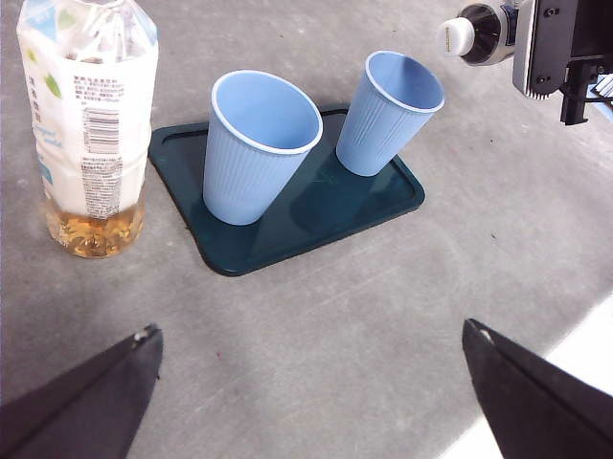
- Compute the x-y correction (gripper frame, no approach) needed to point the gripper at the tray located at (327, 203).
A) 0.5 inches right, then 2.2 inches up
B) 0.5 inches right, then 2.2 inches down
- B) 0.5 inches right, then 2.2 inches down
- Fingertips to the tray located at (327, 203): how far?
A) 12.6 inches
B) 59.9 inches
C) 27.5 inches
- A) 12.6 inches
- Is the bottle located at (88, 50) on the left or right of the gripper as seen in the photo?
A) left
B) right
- A) left
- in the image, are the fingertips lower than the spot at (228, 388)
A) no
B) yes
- A) no
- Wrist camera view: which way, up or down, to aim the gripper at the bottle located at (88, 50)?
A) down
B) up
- B) up
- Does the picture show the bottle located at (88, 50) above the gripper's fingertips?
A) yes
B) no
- A) yes
